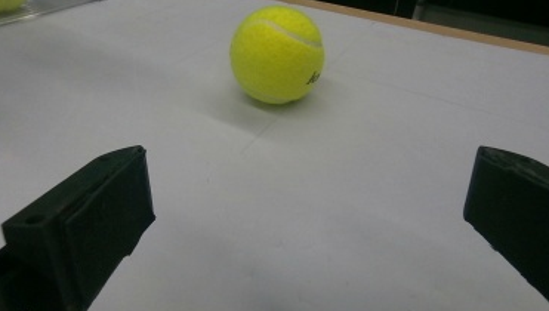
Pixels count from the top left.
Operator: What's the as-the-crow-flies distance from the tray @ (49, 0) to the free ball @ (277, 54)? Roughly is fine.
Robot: around 341 millimetres
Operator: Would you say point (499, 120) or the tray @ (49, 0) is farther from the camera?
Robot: the tray @ (49, 0)
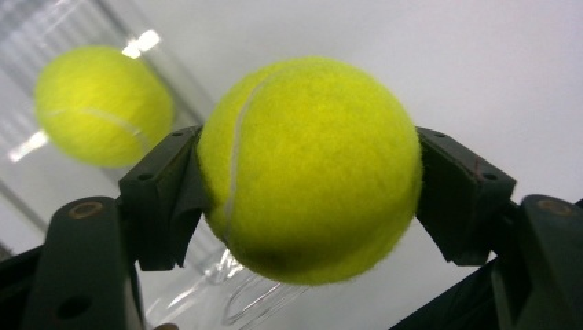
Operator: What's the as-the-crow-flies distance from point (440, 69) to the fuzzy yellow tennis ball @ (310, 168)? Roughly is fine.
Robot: around 188 millimetres
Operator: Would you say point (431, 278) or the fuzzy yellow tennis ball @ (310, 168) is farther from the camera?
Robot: point (431, 278)
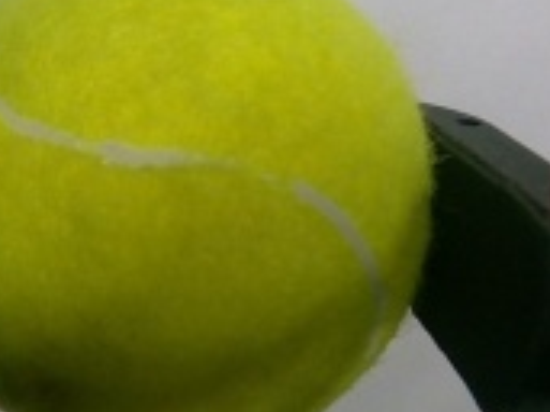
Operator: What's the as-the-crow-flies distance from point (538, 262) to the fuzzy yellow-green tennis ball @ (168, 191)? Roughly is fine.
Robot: around 43 millimetres
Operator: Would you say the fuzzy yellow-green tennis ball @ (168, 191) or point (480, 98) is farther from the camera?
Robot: point (480, 98)
